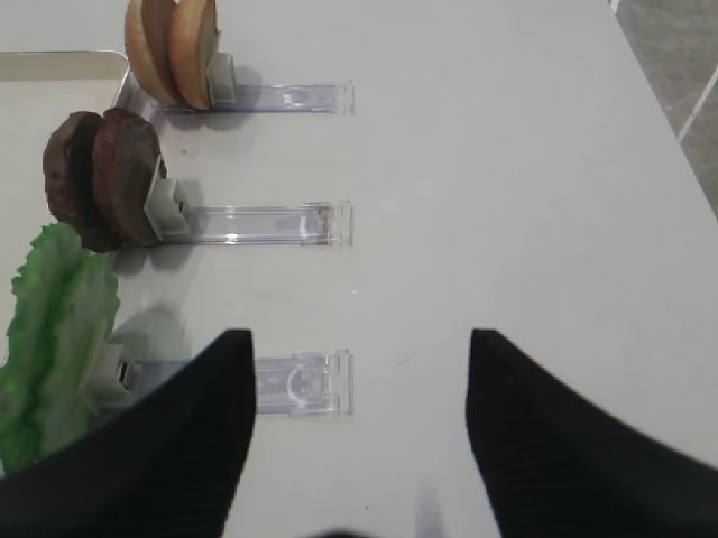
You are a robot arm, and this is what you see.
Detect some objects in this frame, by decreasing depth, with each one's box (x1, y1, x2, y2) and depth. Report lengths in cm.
- white tray: [0, 50, 128, 333], 51.5 cm
- clear plastic rail: [166, 53, 355, 114], 48.7 cm
- toy burger bun: [125, 0, 183, 105], 42.4 cm
- toy burger bun: [169, 0, 219, 109], 42.0 cm
- clear plastic rail: [162, 202, 352, 245], 41.3 cm
- clear plastic rail: [136, 350, 353, 416], 33.6 cm

